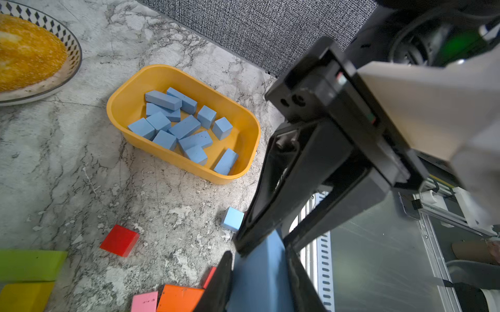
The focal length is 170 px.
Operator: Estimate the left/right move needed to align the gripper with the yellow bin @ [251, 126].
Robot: 0.6 centimeters to the left
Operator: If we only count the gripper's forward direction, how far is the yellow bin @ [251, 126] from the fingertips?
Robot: 30.1 centimeters
